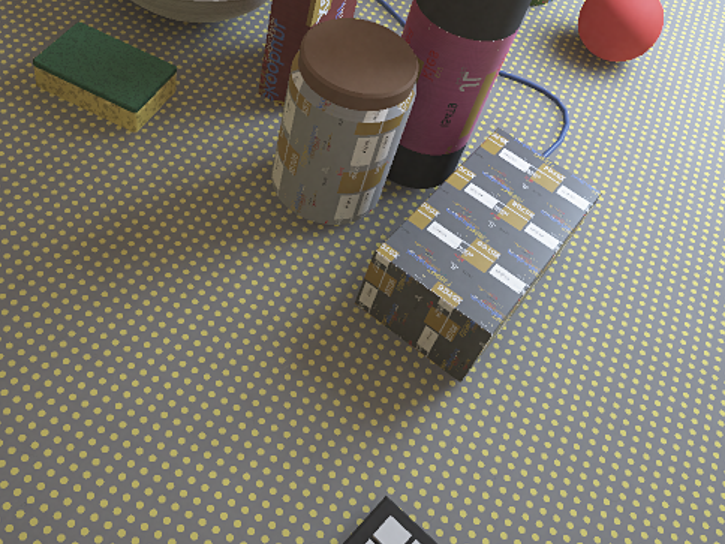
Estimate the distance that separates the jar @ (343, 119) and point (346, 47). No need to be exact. ~5 centimeters
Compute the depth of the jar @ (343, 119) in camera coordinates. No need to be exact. ~52 centimeters
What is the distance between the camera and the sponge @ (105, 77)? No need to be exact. ~61 centimeters
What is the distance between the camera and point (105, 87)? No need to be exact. ~60 centimeters
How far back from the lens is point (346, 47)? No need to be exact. ~53 centimeters
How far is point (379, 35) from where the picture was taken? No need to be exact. ~54 centimeters
